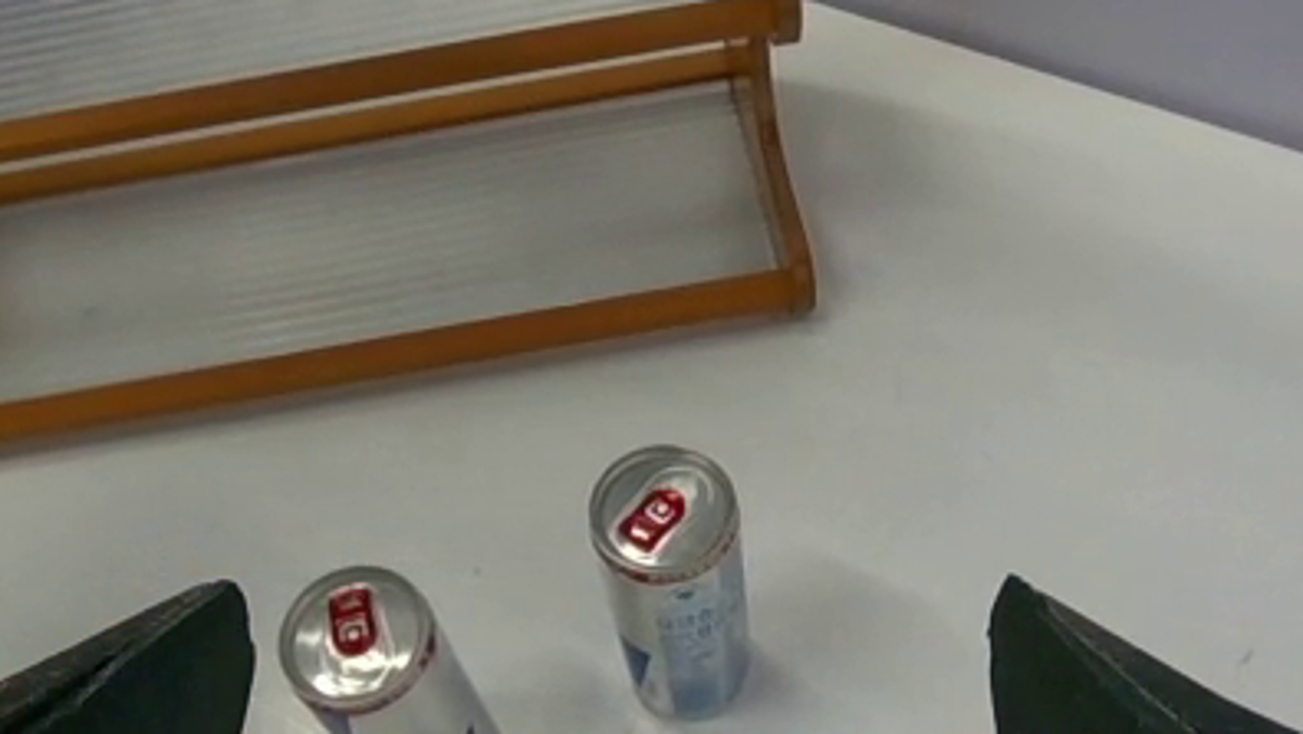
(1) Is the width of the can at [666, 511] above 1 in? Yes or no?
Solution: yes
